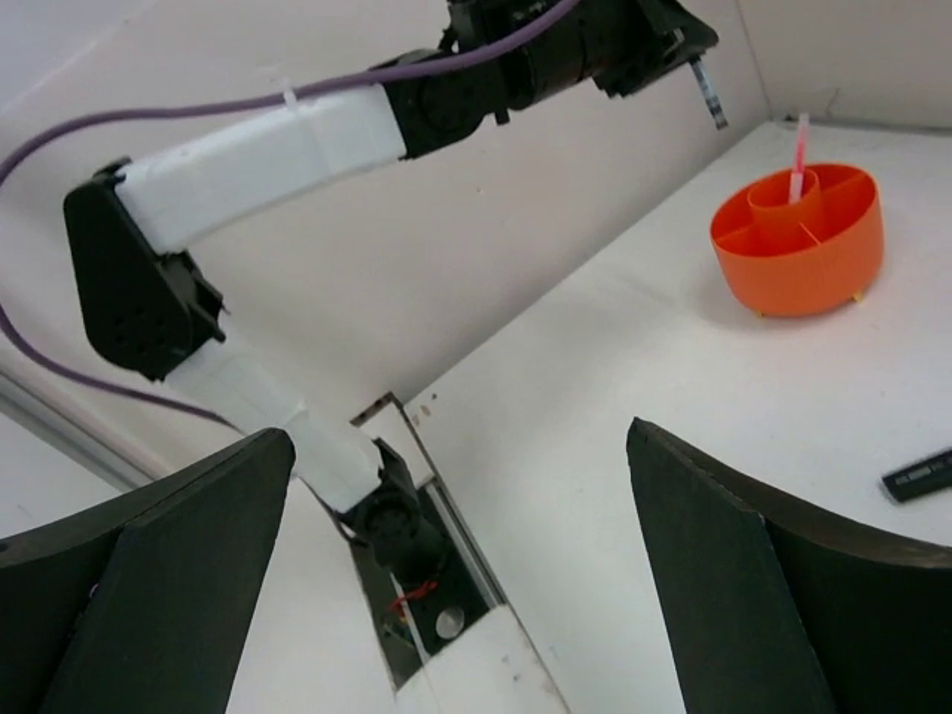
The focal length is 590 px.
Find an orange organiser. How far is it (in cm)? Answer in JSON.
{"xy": [805, 256], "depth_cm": 51.8}
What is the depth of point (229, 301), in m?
0.750
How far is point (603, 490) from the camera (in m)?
0.569
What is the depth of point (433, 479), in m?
0.710
